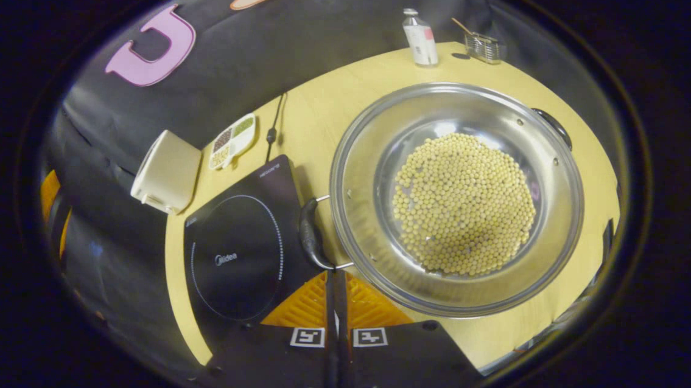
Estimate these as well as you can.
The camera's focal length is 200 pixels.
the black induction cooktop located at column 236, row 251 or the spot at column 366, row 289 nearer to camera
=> the spot at column 366, row 289
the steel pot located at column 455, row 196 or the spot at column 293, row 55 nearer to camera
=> the steel pot located at column 455, row 196
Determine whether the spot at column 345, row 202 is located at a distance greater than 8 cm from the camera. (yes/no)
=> yes
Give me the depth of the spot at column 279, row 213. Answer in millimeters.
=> 208 mm
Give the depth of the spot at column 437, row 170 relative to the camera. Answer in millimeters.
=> 216 mm
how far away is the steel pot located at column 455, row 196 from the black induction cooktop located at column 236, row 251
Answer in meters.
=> 0.27 m
